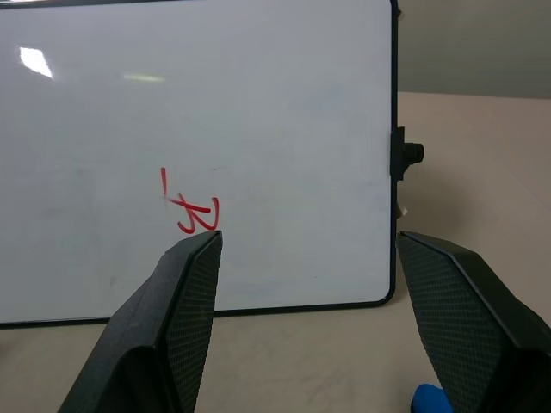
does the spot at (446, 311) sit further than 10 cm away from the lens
Nope
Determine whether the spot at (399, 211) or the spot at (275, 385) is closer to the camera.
spot at (275, 385)
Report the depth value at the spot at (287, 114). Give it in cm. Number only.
22.6
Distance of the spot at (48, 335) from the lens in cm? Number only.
24.1
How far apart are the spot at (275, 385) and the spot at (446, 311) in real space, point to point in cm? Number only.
15.9
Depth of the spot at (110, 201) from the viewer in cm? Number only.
23.2
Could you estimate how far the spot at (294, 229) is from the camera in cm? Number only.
24.0
